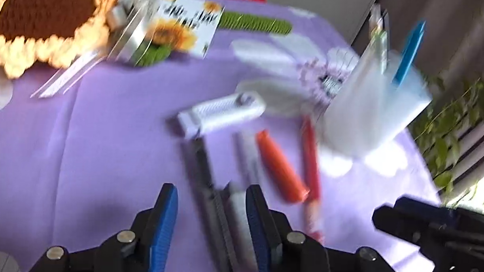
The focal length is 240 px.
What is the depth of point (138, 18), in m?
0.205
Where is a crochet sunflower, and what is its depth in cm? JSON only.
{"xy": [44, 17], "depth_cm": 17.7}
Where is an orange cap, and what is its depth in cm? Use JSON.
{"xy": [280, 167], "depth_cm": 18.6}
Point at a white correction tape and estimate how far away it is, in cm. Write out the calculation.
Position in the image: (223, 111)
Edge pixels: (216, 99), (225, 127)
Apparent span = sqrt((225 - 216)^2 + (127 - 99)^2) = 29 px
Physical span: about 2.6 cm
Distance from the camera = focal length * physical span / apparent span = 240 * 2.6 / 29 = 21.5 cm
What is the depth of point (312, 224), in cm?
16.8
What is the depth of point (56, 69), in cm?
21.4
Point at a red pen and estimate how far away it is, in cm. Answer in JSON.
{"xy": [309, 164], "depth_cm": 19.9}
